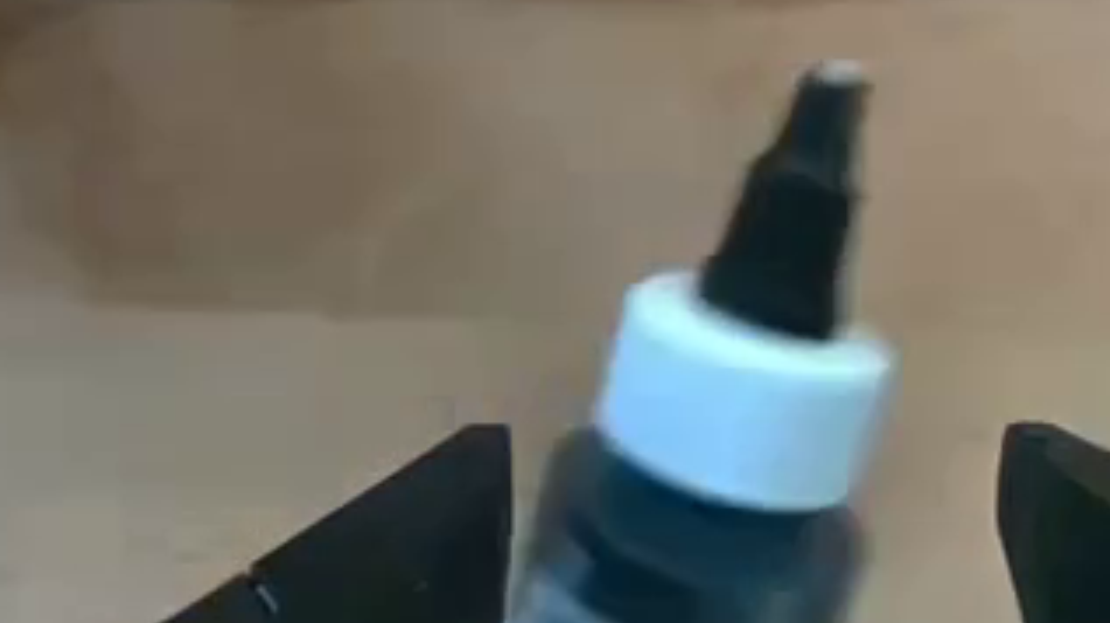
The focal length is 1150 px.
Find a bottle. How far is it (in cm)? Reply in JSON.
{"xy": [698, 547], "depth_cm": 10.7}
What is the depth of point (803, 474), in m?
0.11
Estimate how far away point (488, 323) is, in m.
0.14
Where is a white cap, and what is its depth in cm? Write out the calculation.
Location: (737, 407)
Edges: (613, 357), (869, 443)
Size in the image = sqrt((869 - 613)^2 + (443 - 357)^2) = 270 px
Real size: about 2.7 cm
Distance = focal length * real size / size in the image = 1150 * 2.7 / 270 = 11.5 cm
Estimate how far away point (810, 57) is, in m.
0.13
